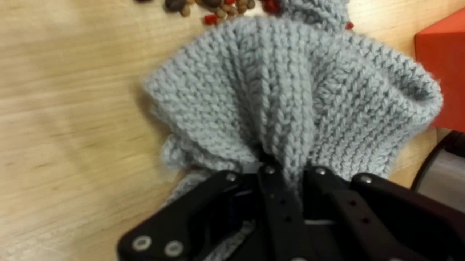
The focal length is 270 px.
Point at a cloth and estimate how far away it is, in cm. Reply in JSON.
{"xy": [283, 83], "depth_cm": 12.1}
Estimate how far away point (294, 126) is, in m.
0.124
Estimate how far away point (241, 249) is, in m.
0.083
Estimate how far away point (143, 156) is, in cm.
14.7
